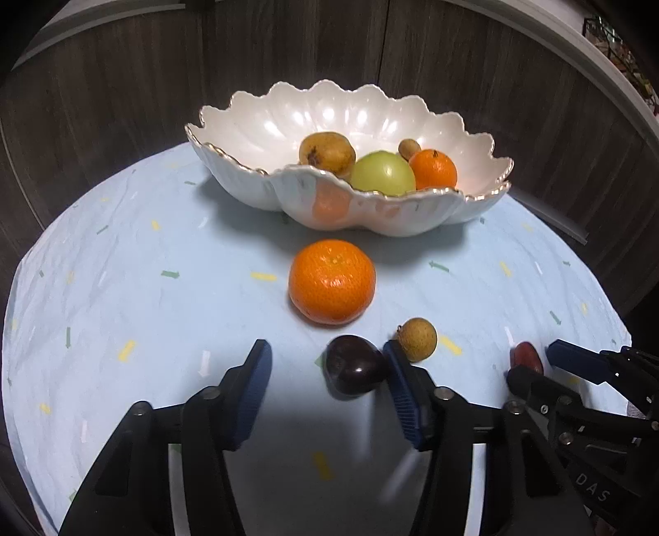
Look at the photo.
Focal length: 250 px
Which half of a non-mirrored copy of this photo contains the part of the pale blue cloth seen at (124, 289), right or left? left
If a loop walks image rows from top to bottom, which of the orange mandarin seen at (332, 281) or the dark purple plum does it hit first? the orange mandarin
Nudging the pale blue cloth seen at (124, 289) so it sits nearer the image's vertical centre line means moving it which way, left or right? right
